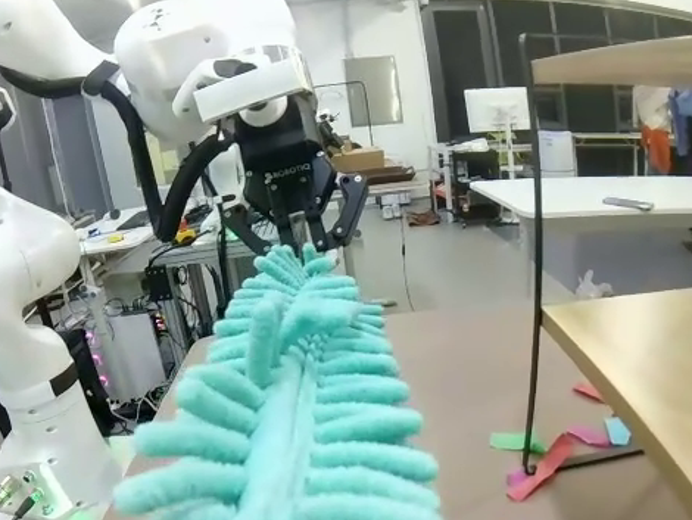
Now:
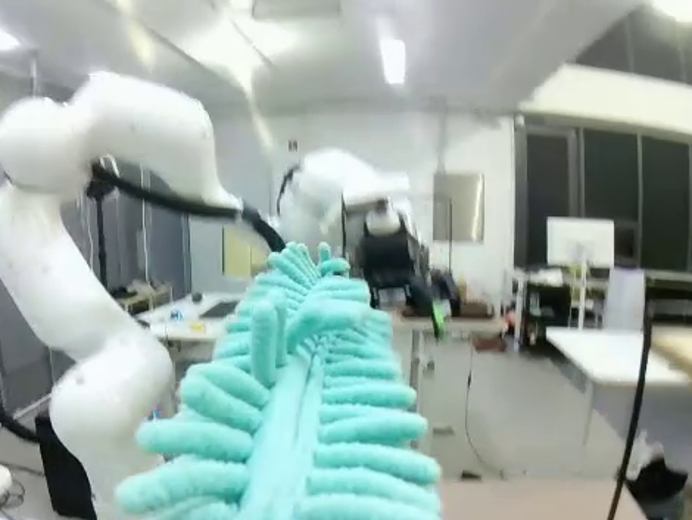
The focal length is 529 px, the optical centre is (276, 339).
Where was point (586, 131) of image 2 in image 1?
[495, 3]
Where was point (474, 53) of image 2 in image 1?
out of view
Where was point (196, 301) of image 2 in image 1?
[114, 217]
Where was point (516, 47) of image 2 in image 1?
out of view
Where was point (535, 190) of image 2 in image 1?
[449, 66]
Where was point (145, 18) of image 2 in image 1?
out of view
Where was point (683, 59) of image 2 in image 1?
out of view
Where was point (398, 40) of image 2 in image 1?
out of view
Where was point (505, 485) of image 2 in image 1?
[434, 312]
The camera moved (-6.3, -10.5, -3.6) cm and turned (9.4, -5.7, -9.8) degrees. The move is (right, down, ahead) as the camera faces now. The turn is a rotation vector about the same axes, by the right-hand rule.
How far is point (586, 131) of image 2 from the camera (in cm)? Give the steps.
In image 1: (495, 3)
Lens distortion: too large to triangulate
Depth ≈ 522.7 cm
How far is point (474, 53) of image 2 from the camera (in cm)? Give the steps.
In image 1: out of view, so can't triangulate
Depth ≈ 346.4 cm
